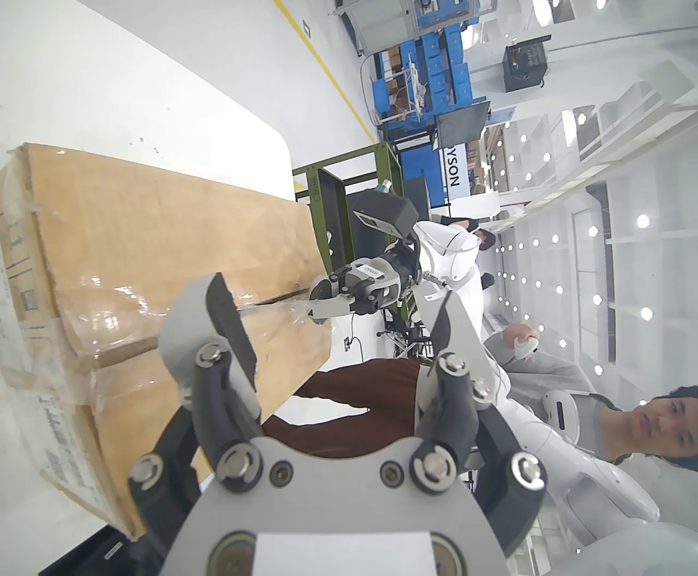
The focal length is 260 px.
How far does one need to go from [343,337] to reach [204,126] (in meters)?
2.233

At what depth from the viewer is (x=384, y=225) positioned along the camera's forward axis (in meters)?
0.270

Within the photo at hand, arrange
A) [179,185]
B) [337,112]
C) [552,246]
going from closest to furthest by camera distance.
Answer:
[179,185] < [337,112] < [552,246]

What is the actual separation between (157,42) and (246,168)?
1100mm

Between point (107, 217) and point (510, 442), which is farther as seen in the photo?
point (107, 217)

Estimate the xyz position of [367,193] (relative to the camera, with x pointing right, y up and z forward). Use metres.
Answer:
(0.030, 0.107, 0.283)

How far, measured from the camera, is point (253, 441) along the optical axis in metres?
0.065

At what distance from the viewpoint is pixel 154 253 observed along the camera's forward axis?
17.4 cm

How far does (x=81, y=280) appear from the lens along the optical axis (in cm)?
13.3

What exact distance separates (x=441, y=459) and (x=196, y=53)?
1.790 metres

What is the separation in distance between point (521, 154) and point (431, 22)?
3238mm

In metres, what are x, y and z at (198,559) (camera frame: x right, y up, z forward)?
(-0.026, -0.049, 0.044)

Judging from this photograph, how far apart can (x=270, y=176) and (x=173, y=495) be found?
24.47 inches

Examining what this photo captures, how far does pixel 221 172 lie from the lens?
45.2 cm

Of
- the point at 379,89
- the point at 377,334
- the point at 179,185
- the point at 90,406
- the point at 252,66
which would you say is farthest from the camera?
the point at 379,89

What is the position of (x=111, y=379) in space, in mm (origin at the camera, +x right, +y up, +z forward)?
(-134, -51, 145)

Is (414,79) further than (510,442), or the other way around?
(414,79)

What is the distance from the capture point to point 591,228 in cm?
437.1

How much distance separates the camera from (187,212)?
0.203 metres

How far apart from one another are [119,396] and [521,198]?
680.5 centimetres

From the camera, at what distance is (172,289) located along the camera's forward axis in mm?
184

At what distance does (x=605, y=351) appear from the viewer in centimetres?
412.9
